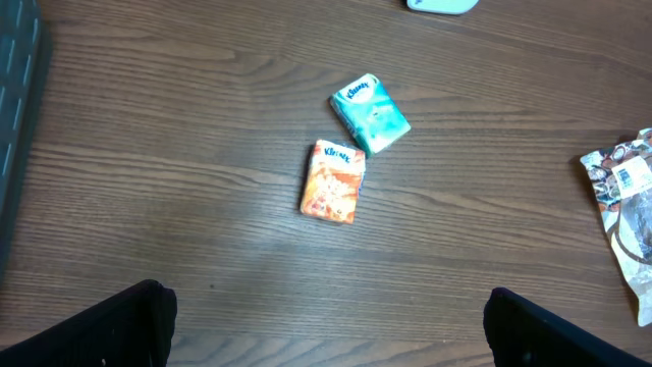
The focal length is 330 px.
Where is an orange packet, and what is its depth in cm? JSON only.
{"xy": [336, 172], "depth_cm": 31.9}
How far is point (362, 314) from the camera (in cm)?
33.9
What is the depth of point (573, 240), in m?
0.41
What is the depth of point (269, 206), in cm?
33.1
